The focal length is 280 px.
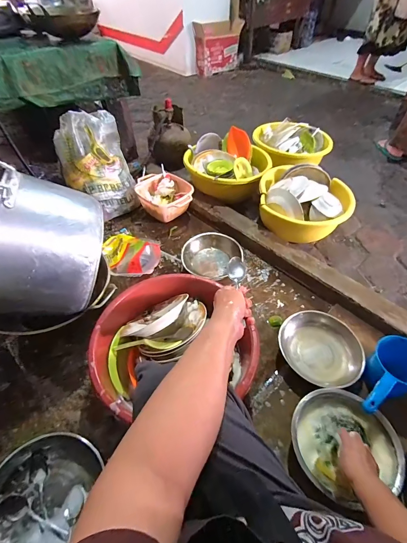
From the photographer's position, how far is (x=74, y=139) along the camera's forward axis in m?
1.085

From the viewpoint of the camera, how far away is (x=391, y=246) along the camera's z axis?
1264 millimetres

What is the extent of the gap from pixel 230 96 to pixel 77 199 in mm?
2198

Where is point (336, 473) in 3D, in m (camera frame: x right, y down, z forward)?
(0.293, 0.447, 0.613)

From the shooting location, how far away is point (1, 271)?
622 mm

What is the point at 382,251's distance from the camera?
1.276 m

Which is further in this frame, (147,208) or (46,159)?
(46,159)

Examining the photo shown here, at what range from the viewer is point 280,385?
80.5 cm

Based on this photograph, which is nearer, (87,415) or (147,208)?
(87,415)

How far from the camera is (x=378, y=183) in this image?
159.9 centimetres

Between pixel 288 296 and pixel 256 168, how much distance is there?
0.653m

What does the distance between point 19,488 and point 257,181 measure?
1299mm

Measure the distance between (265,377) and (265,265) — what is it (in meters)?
0.444

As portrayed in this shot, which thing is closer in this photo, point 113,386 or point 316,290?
point 113,386

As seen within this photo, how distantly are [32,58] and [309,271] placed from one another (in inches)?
51.65

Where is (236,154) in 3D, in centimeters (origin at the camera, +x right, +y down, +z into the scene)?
(16.2, -56.8, 136.7)

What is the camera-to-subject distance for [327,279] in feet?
3.303

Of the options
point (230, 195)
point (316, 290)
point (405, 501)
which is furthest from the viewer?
point (230, 195)

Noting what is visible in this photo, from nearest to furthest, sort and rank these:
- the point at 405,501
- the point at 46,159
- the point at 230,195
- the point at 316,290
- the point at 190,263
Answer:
1. the point at 405,501
2. the point at 316,290
3. the point at 190,263
4. the point at 230,195
5. the point at 46,159

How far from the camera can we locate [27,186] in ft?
2.257

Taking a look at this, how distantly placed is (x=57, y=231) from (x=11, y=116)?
1269 millimetres

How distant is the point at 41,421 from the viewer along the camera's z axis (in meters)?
0.733

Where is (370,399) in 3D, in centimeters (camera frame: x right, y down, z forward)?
(40.4, 30.9, 67.3)
